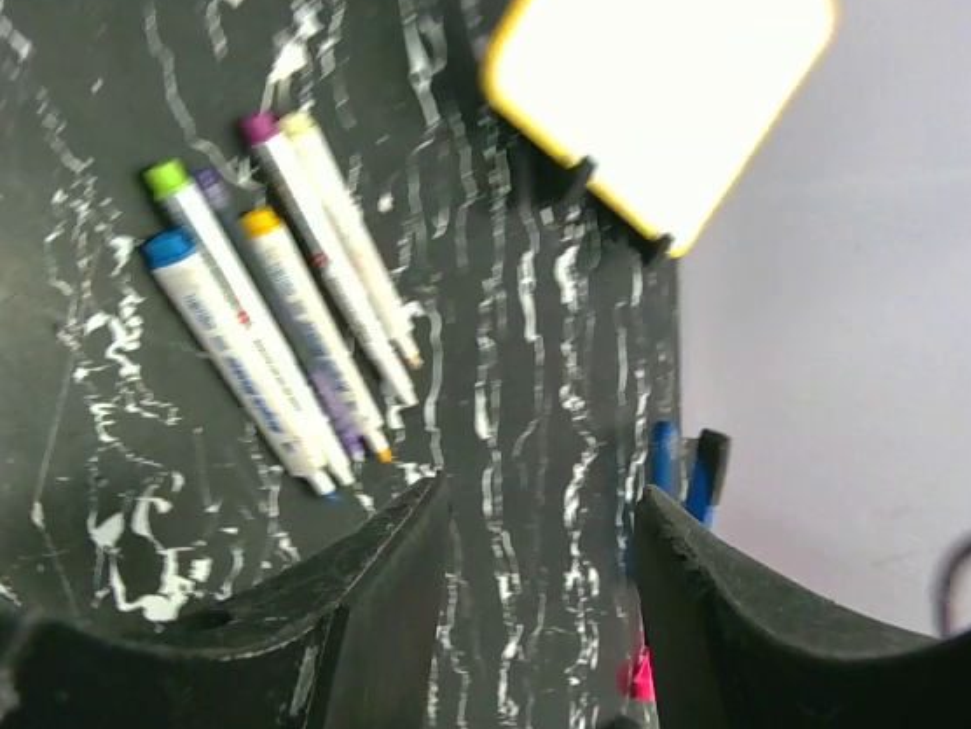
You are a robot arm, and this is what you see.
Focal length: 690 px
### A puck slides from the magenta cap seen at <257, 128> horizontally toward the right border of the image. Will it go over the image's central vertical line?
yes

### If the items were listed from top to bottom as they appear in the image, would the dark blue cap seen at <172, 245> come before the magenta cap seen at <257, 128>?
no

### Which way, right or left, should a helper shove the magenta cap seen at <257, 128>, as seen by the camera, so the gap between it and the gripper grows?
left

